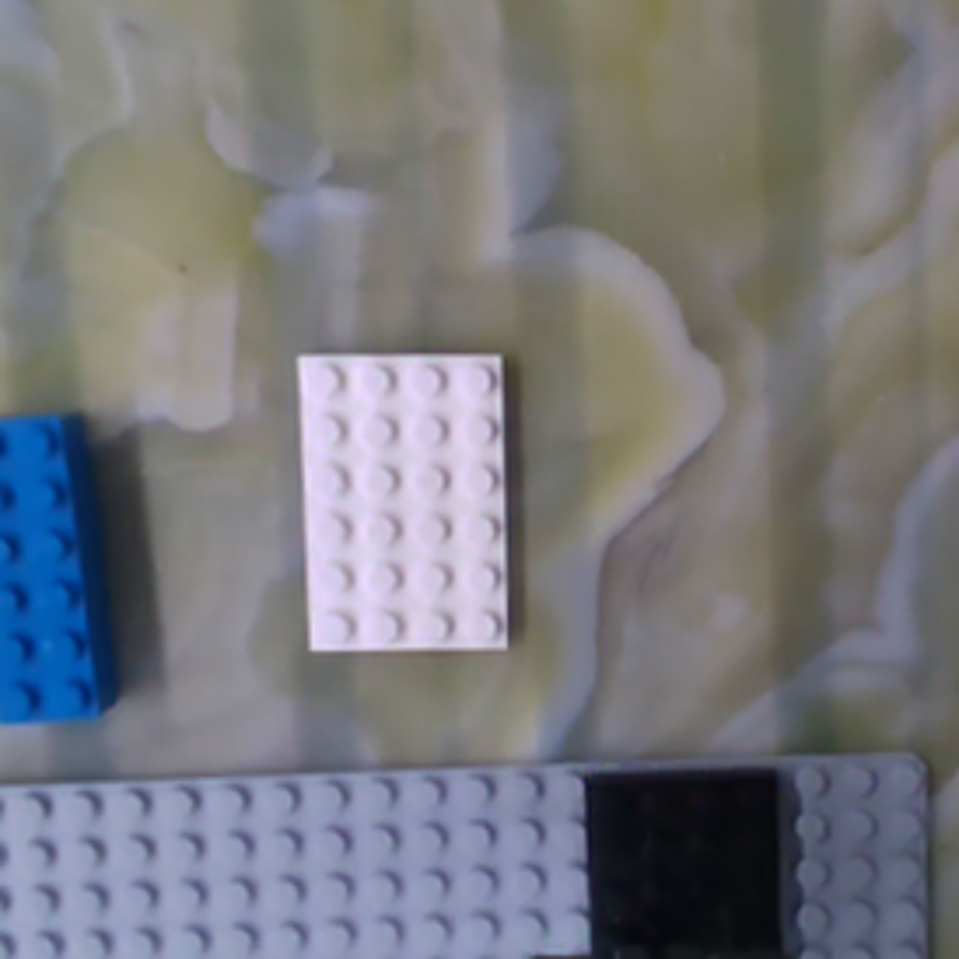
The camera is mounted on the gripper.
The width across the white brick at pixel (x=404, y=498) works out to 0.033 metres.
Along its longest axis, the white brick at pixel (x=404, y=498) measures 0.047 metres.
Measured from the camera, the black brick at pixel (x=684, y=852) is 0.258 metres away.
